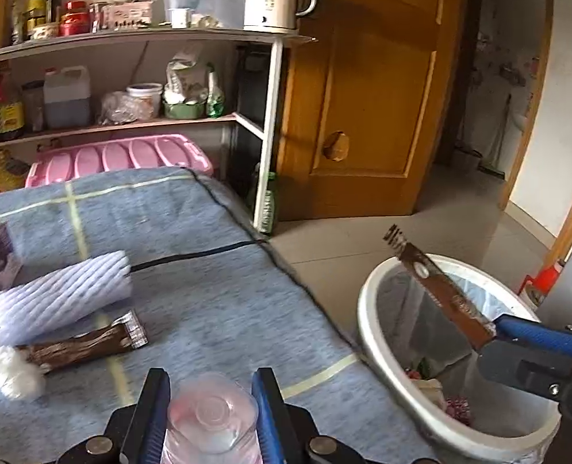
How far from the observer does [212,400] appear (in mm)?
106

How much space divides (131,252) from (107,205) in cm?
10.6

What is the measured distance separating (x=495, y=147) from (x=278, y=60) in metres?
3.205

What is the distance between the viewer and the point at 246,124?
119.3 centimetres

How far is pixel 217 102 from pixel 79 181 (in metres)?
0.922

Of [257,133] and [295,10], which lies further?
[257,133]

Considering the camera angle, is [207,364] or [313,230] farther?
[313,230]

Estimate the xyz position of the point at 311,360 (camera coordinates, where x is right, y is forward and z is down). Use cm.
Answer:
(2.0, 23.6, 8.9)

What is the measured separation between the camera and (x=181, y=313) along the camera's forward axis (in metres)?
0.245

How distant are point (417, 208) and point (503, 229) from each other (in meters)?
0.746

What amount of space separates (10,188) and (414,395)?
132.1 centimetres

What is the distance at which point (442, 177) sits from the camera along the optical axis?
8.226 feet

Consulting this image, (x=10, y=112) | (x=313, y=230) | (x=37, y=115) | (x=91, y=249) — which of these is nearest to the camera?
(x=91, y=249)

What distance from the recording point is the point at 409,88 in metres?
1.349

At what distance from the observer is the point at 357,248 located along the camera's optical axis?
1.381m

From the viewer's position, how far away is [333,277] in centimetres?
120.2

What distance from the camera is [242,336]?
24.0cm

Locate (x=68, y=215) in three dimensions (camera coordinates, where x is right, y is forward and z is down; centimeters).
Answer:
(-23.7, 33.7, -2.5)

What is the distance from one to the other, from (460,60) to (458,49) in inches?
55.39

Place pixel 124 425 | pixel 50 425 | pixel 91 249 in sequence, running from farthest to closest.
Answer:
pixel 91 249 > pixel 50 425 > pixel 124 425

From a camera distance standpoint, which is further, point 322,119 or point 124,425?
point 322,119

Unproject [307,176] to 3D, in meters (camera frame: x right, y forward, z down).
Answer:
(0.087, 1.369, -0.218)

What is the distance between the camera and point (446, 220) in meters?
1.843
